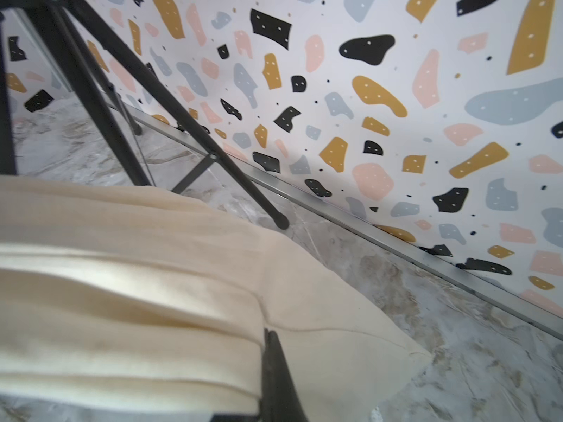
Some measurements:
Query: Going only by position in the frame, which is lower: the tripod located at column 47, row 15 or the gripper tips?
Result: the gripper tips
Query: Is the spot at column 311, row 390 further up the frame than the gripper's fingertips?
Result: no
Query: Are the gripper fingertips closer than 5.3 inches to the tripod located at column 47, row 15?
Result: no
